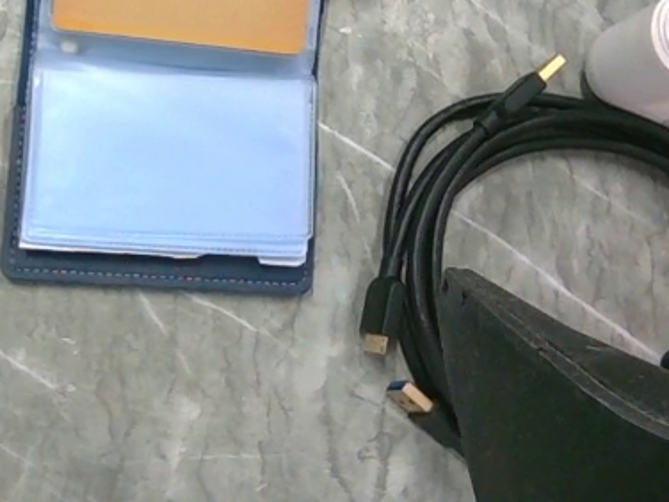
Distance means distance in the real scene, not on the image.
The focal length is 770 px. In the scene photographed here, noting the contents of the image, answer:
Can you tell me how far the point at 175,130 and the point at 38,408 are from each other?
3.99 inches

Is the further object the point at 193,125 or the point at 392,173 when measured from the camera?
the point at 392,173

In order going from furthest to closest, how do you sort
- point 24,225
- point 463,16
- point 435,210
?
point 463,16, point 435,210, point 24,225

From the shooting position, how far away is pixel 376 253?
0.283 meters

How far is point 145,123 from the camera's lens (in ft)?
0.818

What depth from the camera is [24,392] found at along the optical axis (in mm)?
245

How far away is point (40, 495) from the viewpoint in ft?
0.803

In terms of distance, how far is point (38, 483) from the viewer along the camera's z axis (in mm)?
245

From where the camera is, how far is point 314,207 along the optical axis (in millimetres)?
270

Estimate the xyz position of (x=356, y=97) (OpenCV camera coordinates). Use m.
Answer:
(0.008, -0.057, 0.285)

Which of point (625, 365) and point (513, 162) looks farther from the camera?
point (513, 162)

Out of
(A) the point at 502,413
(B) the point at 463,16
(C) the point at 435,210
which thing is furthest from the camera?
(B) the point at 463,16

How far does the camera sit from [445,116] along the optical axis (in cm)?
28.9

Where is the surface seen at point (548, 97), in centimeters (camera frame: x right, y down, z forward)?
(7.9, -5.8, 29.8)

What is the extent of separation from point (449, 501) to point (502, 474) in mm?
174

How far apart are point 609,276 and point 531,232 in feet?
0.118

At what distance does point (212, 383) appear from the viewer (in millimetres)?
263

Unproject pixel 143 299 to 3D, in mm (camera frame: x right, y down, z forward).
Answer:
(-65, 16, 258)

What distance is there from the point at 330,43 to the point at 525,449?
0.204m

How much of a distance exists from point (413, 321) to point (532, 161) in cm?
8.3

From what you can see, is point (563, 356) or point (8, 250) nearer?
point (563, 356)

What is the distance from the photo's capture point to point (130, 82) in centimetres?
24.9

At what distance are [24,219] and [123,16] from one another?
0.246ft
